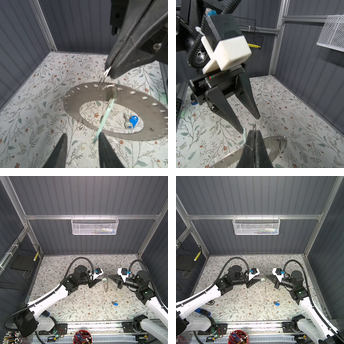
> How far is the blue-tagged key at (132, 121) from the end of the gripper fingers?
approximately 0.302 meters
